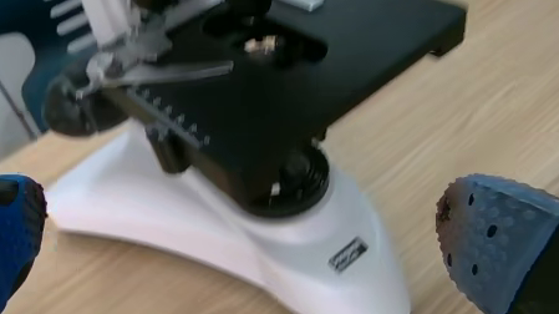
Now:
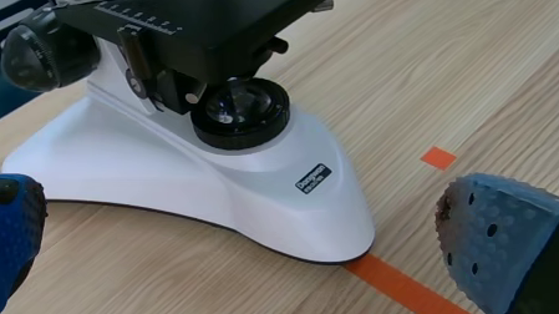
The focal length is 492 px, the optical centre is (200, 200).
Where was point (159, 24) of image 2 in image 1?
[188, 127]
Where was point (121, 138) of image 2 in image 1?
[157, 186]
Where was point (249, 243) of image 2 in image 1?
[280, 301]
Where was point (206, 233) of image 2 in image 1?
[238, 285]
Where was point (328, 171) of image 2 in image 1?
[364, 247]
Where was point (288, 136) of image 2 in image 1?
[325, 207]
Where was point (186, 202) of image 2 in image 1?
[218, 257]
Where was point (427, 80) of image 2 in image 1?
[489, 124]
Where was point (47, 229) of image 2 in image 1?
[85, 262]
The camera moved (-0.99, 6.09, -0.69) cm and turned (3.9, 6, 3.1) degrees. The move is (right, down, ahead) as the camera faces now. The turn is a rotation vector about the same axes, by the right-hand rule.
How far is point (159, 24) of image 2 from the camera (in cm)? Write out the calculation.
Same point in image 1: (188, 127)
Lens distortion: small
Corrected for the turn = (188, 127) rotated by (-3.9, -6, -3.1) degrees = (133, 163)
Shift in y = 163 - 24 = 139 px
Pixels from centre = 163 - 200 = -37 px
Depth = (focal length × move down - pixels from centre × move ahead) / shift = (492 × 6.09 - (-37) × (-0.69)) / 139 = (2996.28 - 25.53) / 139 = 2970.75 / 139 = 21.4 cm
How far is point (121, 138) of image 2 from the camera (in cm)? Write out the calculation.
Same point in image 1: (157, 186)
Lens distortion: small
Corrected for the turn = (157, 186) rotated by (-3.9, -6, -3.1) degrees = (105, 223)
Shift in y = 223 - 138 = 85 px
Pixels from centre = 223 - 200 = 23 px
Depth = (focal length × move down - pixels from centre × move ahead) / shift = (492 × 6.09 - 23 × (-0.69)) / 85 = (2996.28 - (-15.87)) / 85 = 3012.15 / 85 = 35.4 cm
